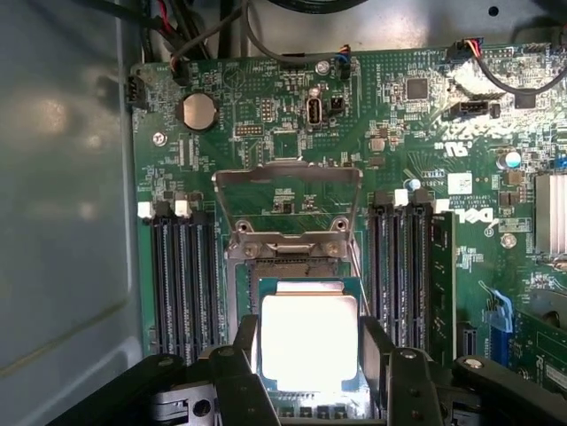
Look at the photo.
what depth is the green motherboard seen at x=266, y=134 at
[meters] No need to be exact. The green motherboard seen at x=266, y=134 sits about 0.20 meters away.
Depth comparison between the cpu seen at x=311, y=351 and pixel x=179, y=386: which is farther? The cpu seen at x=311, y=351, it's more distant.
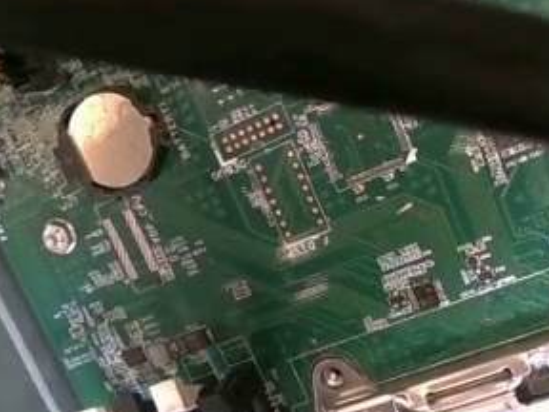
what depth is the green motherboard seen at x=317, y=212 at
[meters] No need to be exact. The green motherboard seen at x=317, y=212 sits about 0.16 meters away.
